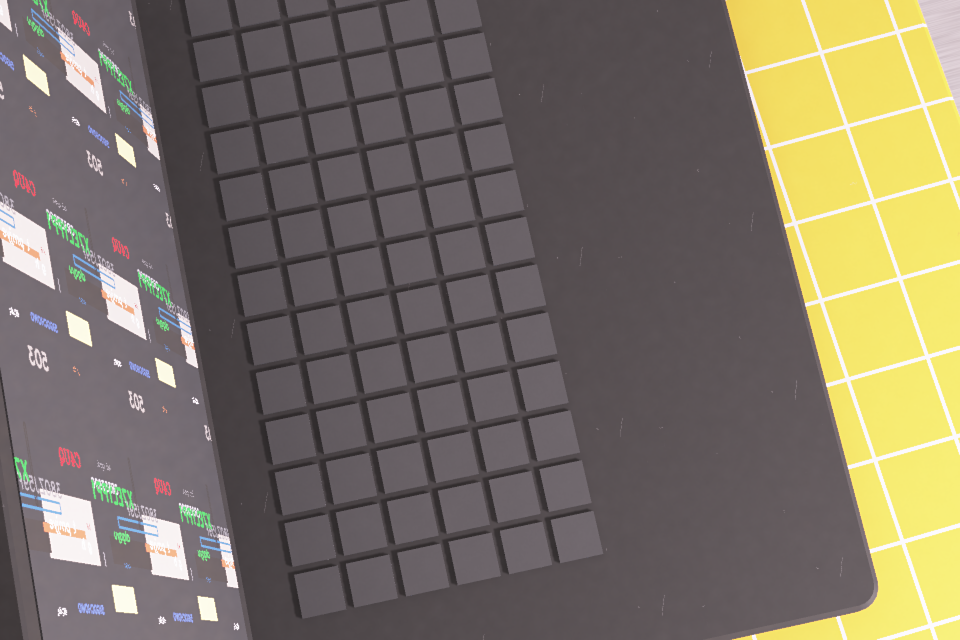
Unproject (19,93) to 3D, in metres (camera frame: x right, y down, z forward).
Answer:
(-0.137, -0.067, 0.529)

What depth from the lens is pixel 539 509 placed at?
0.65 m

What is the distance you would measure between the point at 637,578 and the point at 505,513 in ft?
0.17

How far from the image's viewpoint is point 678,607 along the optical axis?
64.5cm

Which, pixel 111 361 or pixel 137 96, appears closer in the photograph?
pixel 111 361

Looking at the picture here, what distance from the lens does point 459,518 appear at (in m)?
0.65

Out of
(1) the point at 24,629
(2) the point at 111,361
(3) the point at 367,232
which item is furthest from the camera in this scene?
(3) the point at 367,232

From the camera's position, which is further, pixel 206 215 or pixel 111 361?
pixel 206 215

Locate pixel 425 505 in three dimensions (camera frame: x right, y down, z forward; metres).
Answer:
(-0.020, 0.068, 0.651)

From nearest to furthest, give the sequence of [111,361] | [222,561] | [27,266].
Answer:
[27,266]
[111,361]
[222,561]

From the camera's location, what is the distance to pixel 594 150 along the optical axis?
683mm

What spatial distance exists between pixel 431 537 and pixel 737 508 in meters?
0.11

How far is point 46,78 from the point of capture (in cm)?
55.9

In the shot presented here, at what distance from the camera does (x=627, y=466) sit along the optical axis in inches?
25.82

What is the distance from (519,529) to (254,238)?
5.82 inches

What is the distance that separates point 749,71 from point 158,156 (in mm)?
232

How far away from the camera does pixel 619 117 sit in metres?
0.69

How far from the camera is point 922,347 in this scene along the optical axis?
0.68 m

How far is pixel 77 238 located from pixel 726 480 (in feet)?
0.83

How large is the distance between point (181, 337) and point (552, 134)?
0.530 feet

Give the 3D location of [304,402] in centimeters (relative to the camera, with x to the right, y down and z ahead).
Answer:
(-6.5, 3.0, 65.9)

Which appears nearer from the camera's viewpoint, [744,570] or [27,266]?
[27,266]

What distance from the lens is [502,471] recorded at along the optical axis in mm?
655
